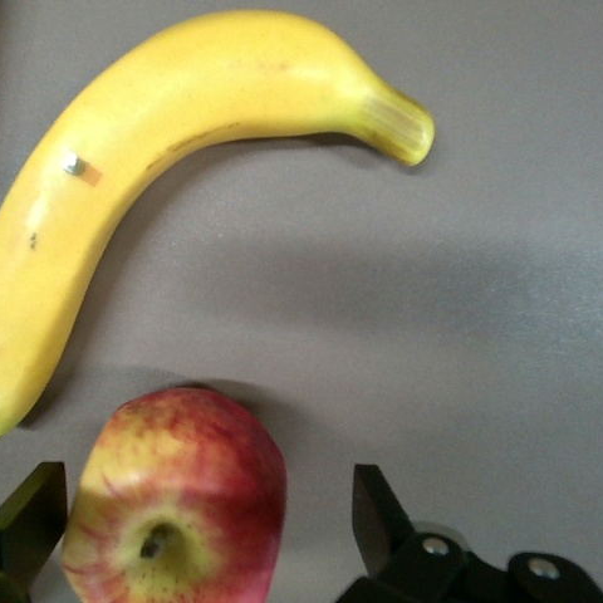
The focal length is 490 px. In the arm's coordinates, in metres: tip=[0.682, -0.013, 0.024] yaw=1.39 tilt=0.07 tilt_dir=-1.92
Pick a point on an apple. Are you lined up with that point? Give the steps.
Apple: at (177, 501)
Going straight down, the gripper lands at: (209, 491)
Offset right in the picture ~ -0.004 m
Offset up in the picture ~ 0.012 m (as if seen from straight overhead; perspective puts the point's pixel below the landing spot)
Picture right, in the arm's axes = (cos(yaw), sin(yaw)) = (cos(1.39), sin(1.39)) = (0.180, 0.984)
Picture up, in the arm's axes = (-sin(yaw), cos(yaw)) = (-0.984, 0.180)
Move = offset right * picture right + offset up * picture up = -0.004 * (0.180, 0.984) + 0.012 * (-0.984, 0.180) = (-0.013, -0.002) m
Target = tip + move = (0.682, -0.013) + (-0.013, -0.002) = (0.669, -0.015) m
Length of the move = sqrt((-0.013)**2 + (-0.002)**2) = 0.013 m
Lined up (within 0.02 m)? 0.013 < 0.02, so yes
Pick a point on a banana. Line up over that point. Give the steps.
Banana: at (107, 148)
Going straight down, the gripper lands at: (209, 491)
Offset right in the picture ~ -0.026 m
Offset up in the picture ~ 0.111 m
Picture right, in the arm's axes = (cos(yaw), sin(yaw)) = (cos(1.39), sin(1.39)) = (0.180, 0.984)
Picture up, in the arm's axes = (-sin(yaw), cos(yaw)) = (-0.984, 0.180)
Move = offset right * picture right + offset up * picture up = -0.026 * (0.180, 0.984) + 0.111 * (-0.984, 0.180) = (-0.114, -0.006) m
Target = tip + move = (0.682, -0.013) + (-0.114, -0.006) = (0.568, -0.019) m
Length of the move = sqrt((-0.114)**2 + (-0.006)**2) = 0.114 m
Lined up already (within 0.02 m)? 0.114 >= 0.02, so no
